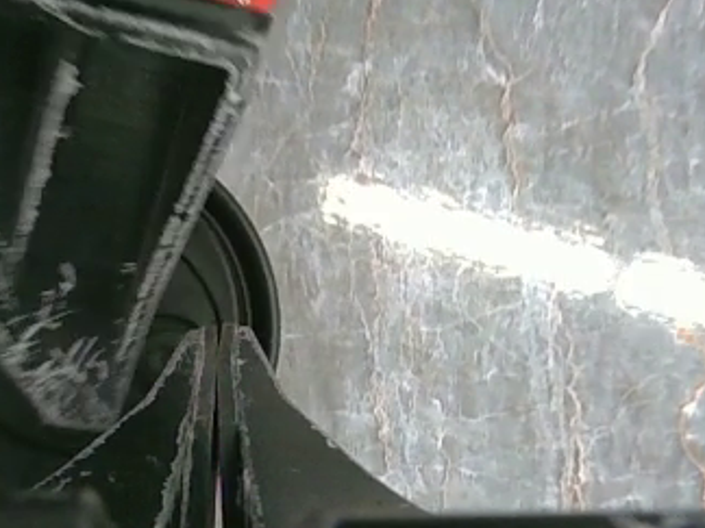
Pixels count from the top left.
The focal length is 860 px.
Input: How long would a straight line from the point at (536,5) to the point at (229,348) be? Answer in inches. No need to be exact.
Output: 8
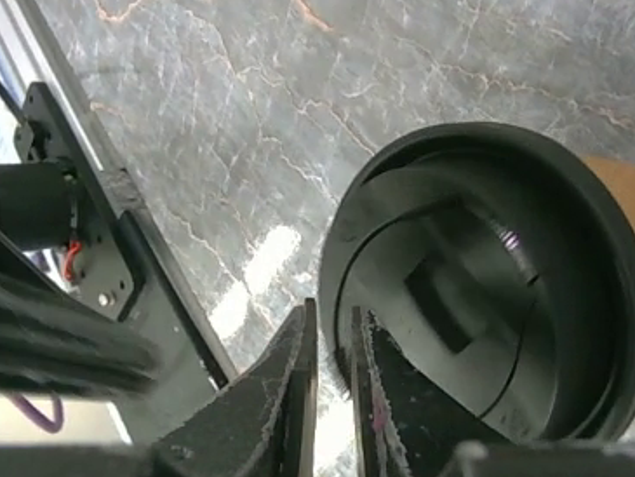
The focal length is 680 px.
Input: How long would a straight line from the point at (47,416) to the point at (279,166) be? Answer in inches. No need to be exact.
Output: 15
